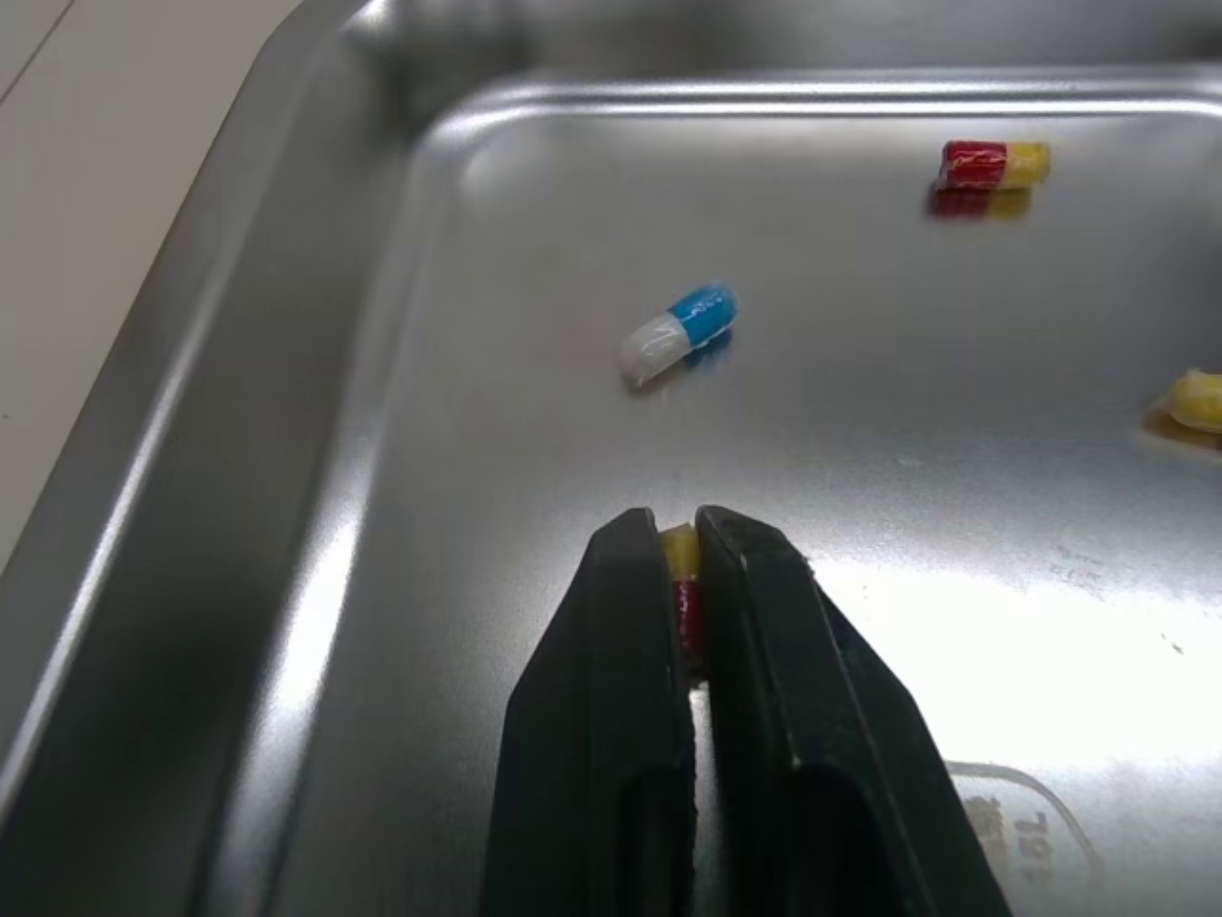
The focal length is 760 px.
(1) wondering how long the capsule near column 707, row 310 is
Measure in cm. Roughly is fine. Answer in JSON.
Solution: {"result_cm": 2}
(2) please estimate depth for the capsule near column 707, row 310
Measure in cm. Roughly is fine. Answer in JSON.
Solution: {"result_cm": 12}
